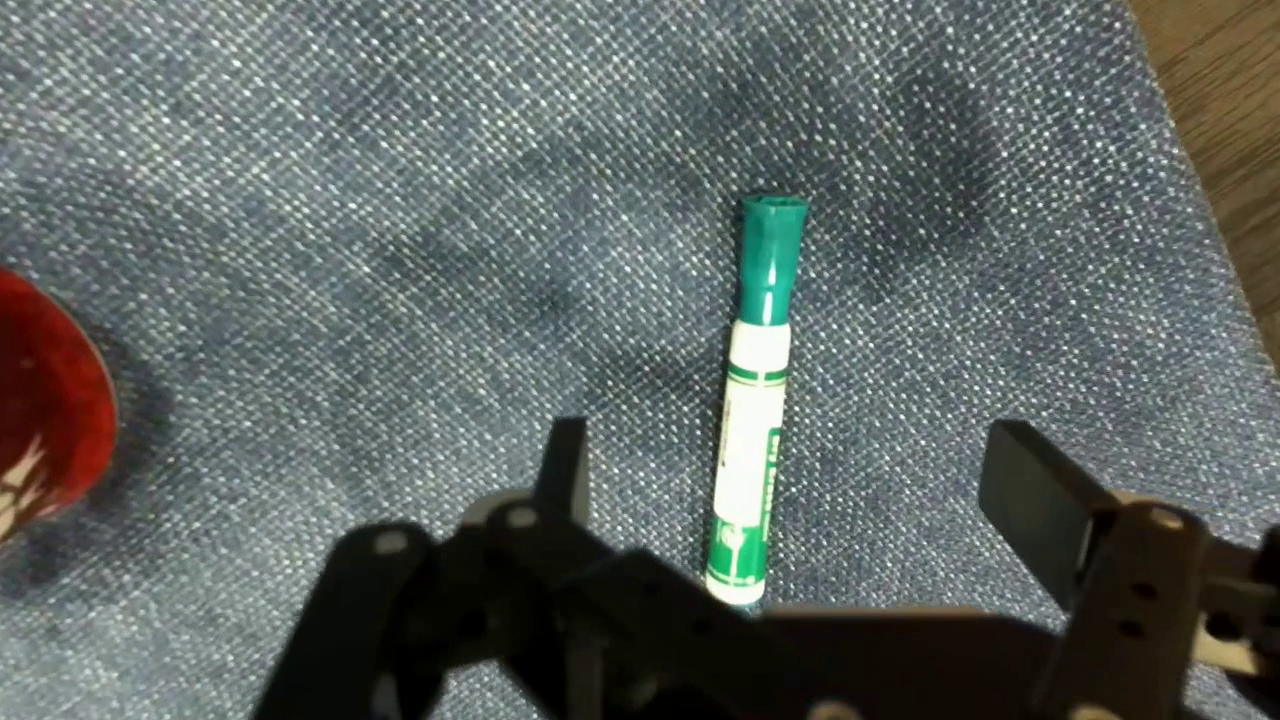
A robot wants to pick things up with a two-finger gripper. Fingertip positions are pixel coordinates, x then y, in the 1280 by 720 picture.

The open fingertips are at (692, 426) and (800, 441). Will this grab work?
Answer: Yes

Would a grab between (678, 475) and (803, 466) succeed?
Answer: Yes

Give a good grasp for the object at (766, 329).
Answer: [[684, 410], [811, 411]]

